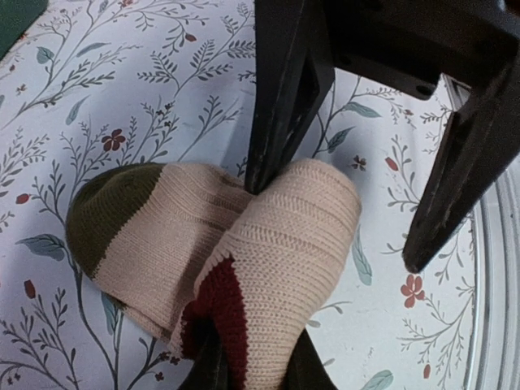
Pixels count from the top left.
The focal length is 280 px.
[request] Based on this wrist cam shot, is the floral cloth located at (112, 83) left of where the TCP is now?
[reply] yes
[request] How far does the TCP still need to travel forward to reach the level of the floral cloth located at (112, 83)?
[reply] 0.105 m
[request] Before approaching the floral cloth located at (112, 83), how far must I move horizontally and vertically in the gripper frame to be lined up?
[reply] left by 0.094 m and up by 0.084 m
